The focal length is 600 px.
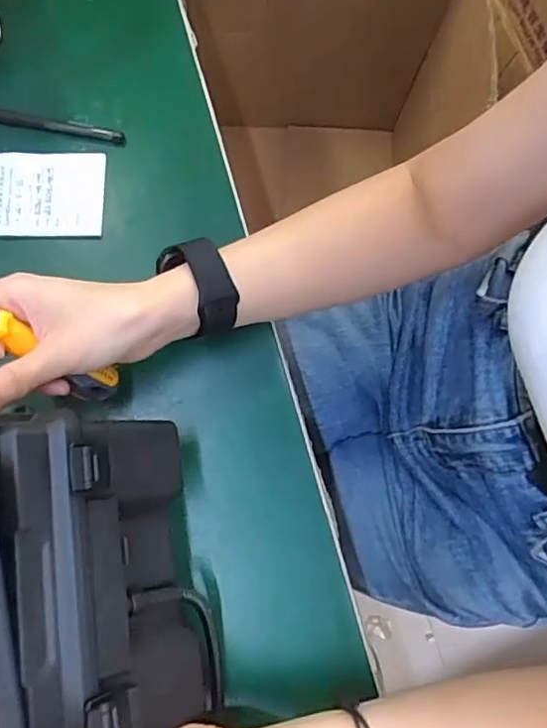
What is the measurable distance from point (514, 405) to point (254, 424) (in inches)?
7.47

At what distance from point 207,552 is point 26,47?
1.335 feet

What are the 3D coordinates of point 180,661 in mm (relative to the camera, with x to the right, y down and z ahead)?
(-54, 161, 325)

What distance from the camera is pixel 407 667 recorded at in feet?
3.335

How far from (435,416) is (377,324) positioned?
9.5 cm

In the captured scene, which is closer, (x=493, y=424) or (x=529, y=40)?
(x=493, y=424)

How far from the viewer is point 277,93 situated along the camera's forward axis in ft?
3.596

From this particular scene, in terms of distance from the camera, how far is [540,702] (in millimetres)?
338

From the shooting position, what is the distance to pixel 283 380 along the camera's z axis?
1.423 ft

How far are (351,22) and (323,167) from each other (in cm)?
27.4

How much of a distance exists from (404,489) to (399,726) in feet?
0.734

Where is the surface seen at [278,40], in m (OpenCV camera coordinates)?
(-0.001, -0.534, 0.990)

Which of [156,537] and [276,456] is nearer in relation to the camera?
[156,537]

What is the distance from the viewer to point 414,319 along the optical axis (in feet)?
1.780

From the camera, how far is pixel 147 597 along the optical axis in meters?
0.312

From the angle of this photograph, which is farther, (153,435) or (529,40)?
(529,40)

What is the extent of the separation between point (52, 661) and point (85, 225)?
0.950ft

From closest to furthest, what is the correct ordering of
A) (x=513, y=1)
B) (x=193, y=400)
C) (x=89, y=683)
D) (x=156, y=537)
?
1. (x=89, y=683)
2. (x=156, y=537)
3. (x=193, y=400)
4. (x=513, y=1)

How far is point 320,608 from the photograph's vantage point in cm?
40.7

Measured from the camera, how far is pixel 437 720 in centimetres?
33.3

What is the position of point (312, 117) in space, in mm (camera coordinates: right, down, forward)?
(63, -475, 1169)

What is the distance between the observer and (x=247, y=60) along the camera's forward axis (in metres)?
1.008

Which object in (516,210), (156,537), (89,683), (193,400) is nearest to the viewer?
(89,683)
